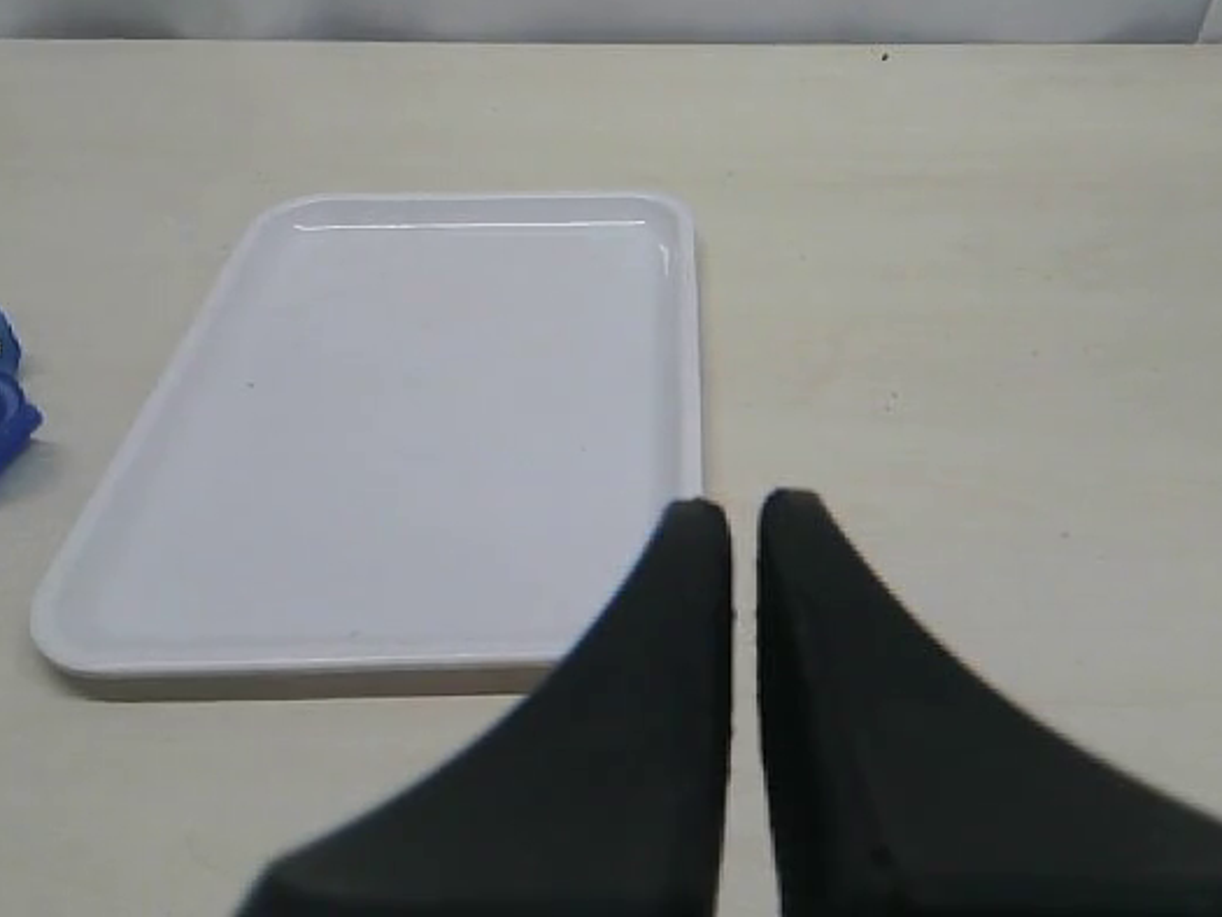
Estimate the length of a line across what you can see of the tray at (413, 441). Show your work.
Physical span ≈ 20.2 cm
Edges: (126, 437), (699, 437)
Span in the image = 699 − 126 = 573 px
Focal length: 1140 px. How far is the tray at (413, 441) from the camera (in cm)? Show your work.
Distance from the camera = focal length × physical span / span in the image = 1140 × 20.2 / 573 = 40.2 cm
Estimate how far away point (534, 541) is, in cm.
37.9
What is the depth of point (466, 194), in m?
0.565
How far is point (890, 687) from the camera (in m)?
0.077
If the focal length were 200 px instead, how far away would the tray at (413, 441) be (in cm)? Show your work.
Distance from the camera = focal length × physical span / span in the image = 200 × 20.2 / 573 = 7.1 cm
